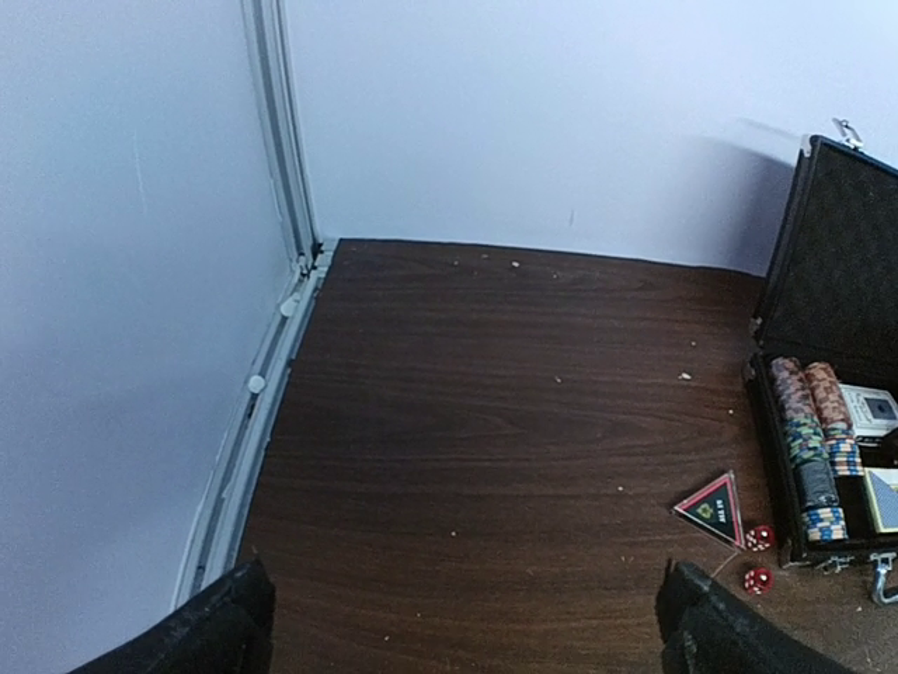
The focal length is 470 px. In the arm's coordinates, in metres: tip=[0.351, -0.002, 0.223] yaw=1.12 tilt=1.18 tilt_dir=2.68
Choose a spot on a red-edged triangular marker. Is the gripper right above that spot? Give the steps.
Red-edged triangular marker: at (712, 509)
Where the gripper would land: (452, 671)
Gap right in the picture ≈ 0.199 m
Gap up in the picture ≈ 0.105 m
Picture right, in the arm's axes = (cos(yaw), sin(yaw)) = (cos(1.12), sin(1.12)) = (0.436, 0.900)
Picture up, in the arm's axes = (-sin(yaw), cos(yaw)) = (-0.900, 0.436)
Move = gap right × picture right + gap up × picture up = 0.199 × (0.436, 0.900) + 0.105 × (-0.900, 0.436) = (-0.008, 0.225) m
New position = tip + move = (0.351, -0.002) + (-0.008, 0.225) = (0.343, 0.223) m
Length of the move = √((-0.008)² + 0.225²) = 0.225 m
Lined up (within 0.02 m)? 0.225 ≥ 0.02, so no
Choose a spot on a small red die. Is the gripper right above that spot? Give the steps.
Small red die: at (759, 579)
Where the gripper would land: (452, 671)
Gap right in the picture ≈ 0.228 m
Gap up in the picture ≈ 0.041 m
Picture right, in the arm's axes = (cos(yaw), sin(yaw)) = (cos(1.12), sin(1.12)) = (0.436, 0.900)
Picture up, in the arm's axes = (-sin(yaw), cos(yaw)) = (-0.900, 0.436)
Move = gap right × picture right + gap up × picture up = 0.228 × (0.436, 0.900) + 0.041 × (-0.900, 0.436) = (0.063, 0.223) m
New position = tip + move = (0.351, -0.002) + (0.063, 0.223) = (0.414, 0.221) m
Length of the move = √(0.063² + 0.223²) = 0.232 m
Lined up (within 0.02 m)? 0.232 ≥ 0.02, so no
